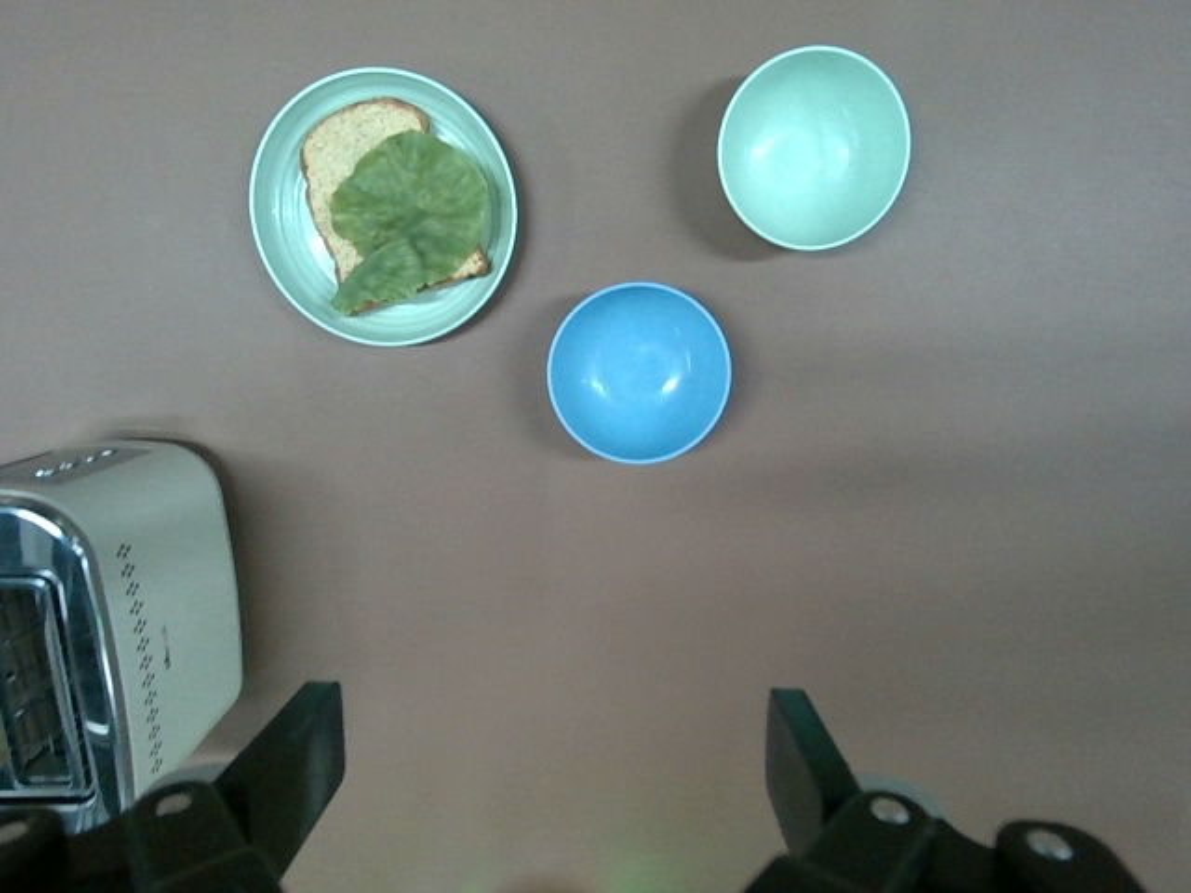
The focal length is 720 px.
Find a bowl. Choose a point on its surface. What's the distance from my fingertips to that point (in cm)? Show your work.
Where the fingertips would meet: pixel (556, 727), depth: about 16.4 cm
Bowl: pixel (812, 153), depth: about 54.2 cm
Forward = object depth - fingertip depth = 54.2 - 16.4 = 37.8 cm
Right of the fingertips: about 17.0 cm
Down from the fingertips: about -29.0 cm
Total distance = sqrt(forward^2 + right^2 + down^2) = sqrt(37.8^2 + 17.0^2 + (-29.0)^2) = 50.6 cm
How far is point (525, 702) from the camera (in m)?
0.652
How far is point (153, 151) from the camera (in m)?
0.548
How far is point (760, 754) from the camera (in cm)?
66.3
